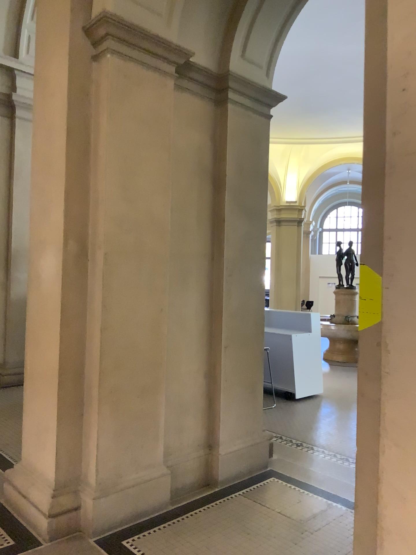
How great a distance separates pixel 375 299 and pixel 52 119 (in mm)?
2498

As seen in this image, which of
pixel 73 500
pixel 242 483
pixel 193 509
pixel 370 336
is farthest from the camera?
pixel 242 483

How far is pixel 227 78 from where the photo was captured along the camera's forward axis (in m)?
3.70

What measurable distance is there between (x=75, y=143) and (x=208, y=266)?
4.47 ft

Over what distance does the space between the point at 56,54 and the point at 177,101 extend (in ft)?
2.90

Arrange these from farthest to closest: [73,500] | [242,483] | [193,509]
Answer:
1. [242,483]
2. [193,509]
3. [73,500]

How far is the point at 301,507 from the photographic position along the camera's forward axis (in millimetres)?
3250

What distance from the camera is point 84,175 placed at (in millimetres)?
2992

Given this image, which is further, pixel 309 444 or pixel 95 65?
pixel 309 444

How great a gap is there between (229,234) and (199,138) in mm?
791

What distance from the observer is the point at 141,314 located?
3086 mm

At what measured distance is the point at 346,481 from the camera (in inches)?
144

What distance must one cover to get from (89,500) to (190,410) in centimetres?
99

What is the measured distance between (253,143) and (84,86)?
146 cm

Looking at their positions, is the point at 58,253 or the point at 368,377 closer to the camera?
the point at 368,377

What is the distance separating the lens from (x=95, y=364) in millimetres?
2957

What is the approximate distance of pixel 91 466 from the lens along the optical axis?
290 cm

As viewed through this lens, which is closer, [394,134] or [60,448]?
[394,134]

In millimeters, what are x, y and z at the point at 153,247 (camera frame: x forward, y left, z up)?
(3191, 368, 168)

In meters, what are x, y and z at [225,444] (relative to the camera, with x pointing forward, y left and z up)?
(3.69, -0.15, -1.38)

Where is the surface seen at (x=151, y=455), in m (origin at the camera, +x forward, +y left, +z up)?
(3.14, 0.38, -1.25)

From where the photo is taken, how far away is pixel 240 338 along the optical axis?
379 cm

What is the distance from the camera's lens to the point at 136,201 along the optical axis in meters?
3.05
